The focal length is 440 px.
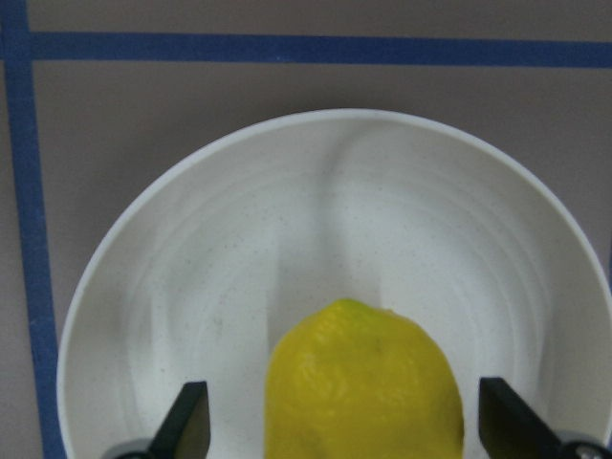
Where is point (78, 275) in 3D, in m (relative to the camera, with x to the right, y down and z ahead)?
(-0.088, 0.018, 0.171)

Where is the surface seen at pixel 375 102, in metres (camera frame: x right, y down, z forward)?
(0.025, -0.048, 0.167)

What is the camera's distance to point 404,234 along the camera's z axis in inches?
6.74

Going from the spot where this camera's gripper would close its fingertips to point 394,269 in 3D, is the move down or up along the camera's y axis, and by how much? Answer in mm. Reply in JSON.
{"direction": "up", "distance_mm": 42}

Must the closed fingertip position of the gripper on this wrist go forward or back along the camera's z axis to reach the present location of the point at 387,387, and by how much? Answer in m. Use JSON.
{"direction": "back", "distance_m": 0.040}

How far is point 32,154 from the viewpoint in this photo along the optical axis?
163mm

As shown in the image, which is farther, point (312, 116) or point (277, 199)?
point (277, 199)

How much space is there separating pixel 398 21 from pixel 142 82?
0.096 metres

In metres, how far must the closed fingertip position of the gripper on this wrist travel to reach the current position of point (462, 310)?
0.058

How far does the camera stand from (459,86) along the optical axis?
168 millimetres

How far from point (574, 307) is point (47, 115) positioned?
206 millimetres

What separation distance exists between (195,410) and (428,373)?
6.8 centimetres

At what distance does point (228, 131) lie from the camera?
166 millimetres

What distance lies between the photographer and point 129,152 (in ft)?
0.542

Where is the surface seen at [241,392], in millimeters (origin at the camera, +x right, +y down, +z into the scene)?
(-26, 65, 177)

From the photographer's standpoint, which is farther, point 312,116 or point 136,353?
point 136,353

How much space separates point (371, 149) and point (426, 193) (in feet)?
0.093

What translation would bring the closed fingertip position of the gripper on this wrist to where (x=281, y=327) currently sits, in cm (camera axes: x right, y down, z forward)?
(-2.2, -1.9, 1.4)

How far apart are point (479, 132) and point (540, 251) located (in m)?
0.050

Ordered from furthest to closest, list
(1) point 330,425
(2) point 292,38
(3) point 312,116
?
(2) point 292,38 → (3) point 312,116 → (1) point 330,425

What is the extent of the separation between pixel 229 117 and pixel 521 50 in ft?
0.371

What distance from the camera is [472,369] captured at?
7.14 inches

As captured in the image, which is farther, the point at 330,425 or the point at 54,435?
the point at 54,435

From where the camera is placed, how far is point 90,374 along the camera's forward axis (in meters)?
0.155

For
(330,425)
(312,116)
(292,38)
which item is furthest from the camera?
(292,38)

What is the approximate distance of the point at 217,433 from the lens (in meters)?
0.178

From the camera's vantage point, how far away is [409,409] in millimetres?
119
